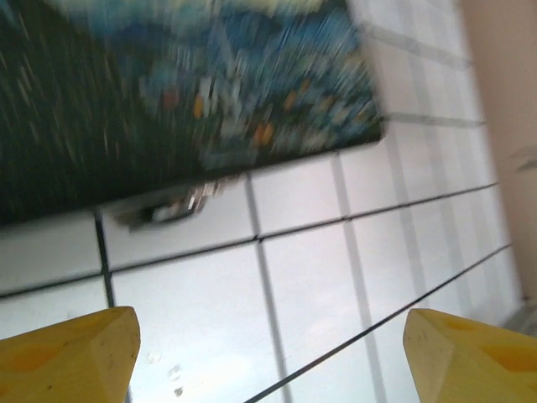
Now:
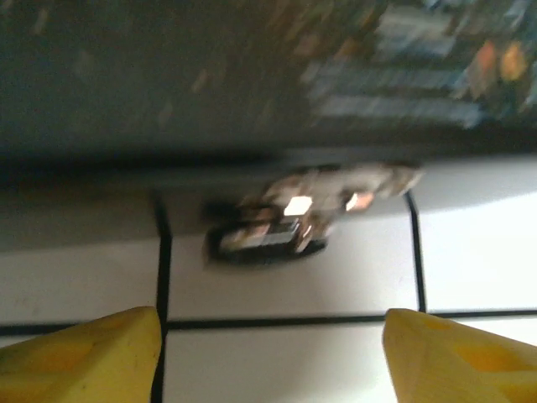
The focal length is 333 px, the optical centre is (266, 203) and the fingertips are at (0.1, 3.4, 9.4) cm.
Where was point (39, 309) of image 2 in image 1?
[21, 279]
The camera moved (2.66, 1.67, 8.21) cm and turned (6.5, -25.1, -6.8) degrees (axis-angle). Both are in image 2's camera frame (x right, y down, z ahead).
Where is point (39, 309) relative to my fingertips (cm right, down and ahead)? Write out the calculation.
Same point in image 1: (21, 279)
Lens distortion: small
Corrected for the turn = (21, 279) rotated by (-6.5, 25.1, 6.8) degrees = (189, 285)
Disparity in x = 189 - 39 = 150 px
Pixels from centre = 189 - 266 = -77 px
Depth = (focal length · move right - pixels from centre · move ahead) / disparity = (333 · 2.66 - (-77) · 8.21) / 150 = (885.78 - (-632.17)) / 150 = 1517.95 / 150 = 10.1 cm
Right of the camera = (x - centre x) · depth / focal length = (39 - 266) · 10.1 / 333 = -6.9 cm
Down from the camera = (y - centre y) · depth / focal length = (309 - 203) · 10.1 / 333 = 3.2 cm
Offset = (right, down, depth) - fingertips = (-6.9, 3.2, 10.1) - (0.1, 3.4, 9.4) = (-7.0, -0.2, 0.7) cm
Would closing now pinch that exact spot? no
